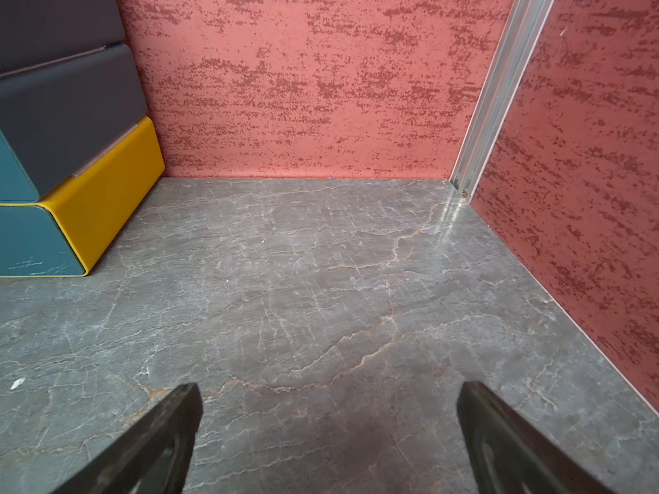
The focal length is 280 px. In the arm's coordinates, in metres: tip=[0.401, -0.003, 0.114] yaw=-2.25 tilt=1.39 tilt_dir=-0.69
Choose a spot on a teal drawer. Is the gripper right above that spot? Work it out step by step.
Teal drawer: pixel (10, 241)
Going straight down, the gripper lands at: (318, 493)
Error right in the picture ≈ -0.257 m
Error up in the picture ≈ 0.133 m
Picture right, in the arm's axes = (cos(yaw), sin(yaw)) = (cos(-2.25), sin(-2.25)) = (-0.628, -0.778)
Picture up, in the arm's axes = (-sin(yaw), cos(yaw)) = (0.778, -0.628)
Move = error right * picture right + error up * picture up = -0.257 * (-0.628, -0.778) + 0.133 * (0.778, -0.628) = (0.265, 0.116) m
Target = tip + move = (0.401, -0.003) + (0.265, 0.116) = (0.666, 0.113) m
Length of the move = sqrt(0.265^2 + 0.116^2) = 0.289 m
Lined up (within 0.02 m)? 0.289 >= 0.02, so no
